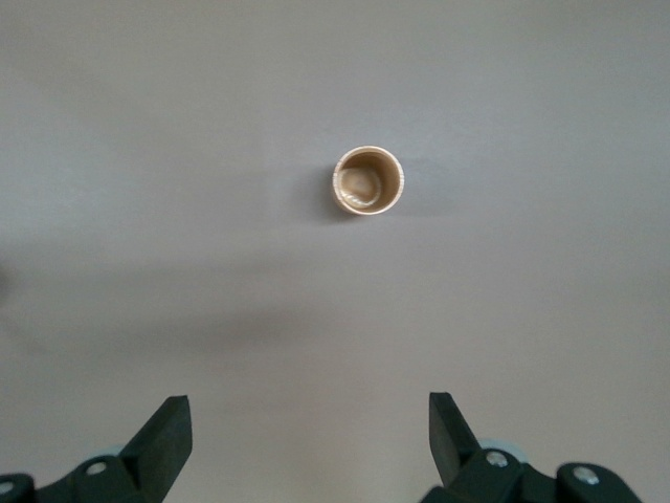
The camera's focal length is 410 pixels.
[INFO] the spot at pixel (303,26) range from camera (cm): 55.7
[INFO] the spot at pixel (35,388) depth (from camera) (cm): 61.4
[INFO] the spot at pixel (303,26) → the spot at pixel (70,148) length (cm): 37.0
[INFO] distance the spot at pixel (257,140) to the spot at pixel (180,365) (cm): 35.5
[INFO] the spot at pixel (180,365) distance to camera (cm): 61.4
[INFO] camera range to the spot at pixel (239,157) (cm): 57.7
